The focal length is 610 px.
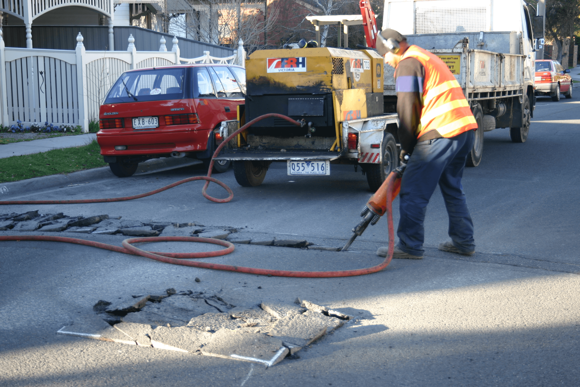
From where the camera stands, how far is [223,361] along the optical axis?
3154mm

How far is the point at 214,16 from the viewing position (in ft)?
89.7

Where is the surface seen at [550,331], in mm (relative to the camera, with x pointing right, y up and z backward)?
(1531, -812, -3578)

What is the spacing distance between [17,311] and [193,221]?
2660 mm

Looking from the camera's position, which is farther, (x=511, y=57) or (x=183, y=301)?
(x=511, y=57)

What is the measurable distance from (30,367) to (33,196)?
17.2ft

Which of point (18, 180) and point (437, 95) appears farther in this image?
point (18, 180)

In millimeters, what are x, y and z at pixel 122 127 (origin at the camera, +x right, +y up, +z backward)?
(-2498, 979, -9094)

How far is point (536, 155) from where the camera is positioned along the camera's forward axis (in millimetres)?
11398

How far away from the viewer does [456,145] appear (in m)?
4.85

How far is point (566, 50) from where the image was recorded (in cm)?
6119

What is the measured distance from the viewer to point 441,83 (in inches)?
187

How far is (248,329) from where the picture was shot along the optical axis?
350 centimetres

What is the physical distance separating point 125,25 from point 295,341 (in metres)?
20.8

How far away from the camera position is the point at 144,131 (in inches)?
353

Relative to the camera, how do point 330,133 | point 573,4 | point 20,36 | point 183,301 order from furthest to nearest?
point 573,4 > point 20,36 > point 330,133 > point 183,301

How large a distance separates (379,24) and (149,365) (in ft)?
138

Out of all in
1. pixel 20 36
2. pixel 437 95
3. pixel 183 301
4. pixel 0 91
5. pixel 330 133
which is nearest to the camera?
pixel 183 301

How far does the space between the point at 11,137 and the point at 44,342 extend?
1030 cm

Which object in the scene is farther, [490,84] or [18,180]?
[490,84]

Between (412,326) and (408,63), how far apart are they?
213 centimetres

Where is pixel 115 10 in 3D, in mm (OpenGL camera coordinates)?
(-7574, 7918, -26438)

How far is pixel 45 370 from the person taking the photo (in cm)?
309
